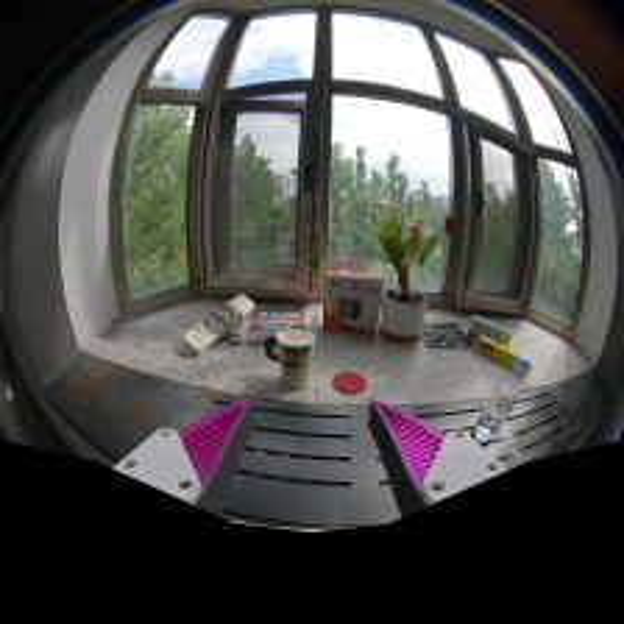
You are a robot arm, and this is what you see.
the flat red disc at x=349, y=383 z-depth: 0.615 metres
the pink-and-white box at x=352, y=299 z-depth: 0.863 metres
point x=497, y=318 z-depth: 1.072 metres
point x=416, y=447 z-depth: 0.090 metres
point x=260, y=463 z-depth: 0.374 metres
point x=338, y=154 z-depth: 0.982 metres
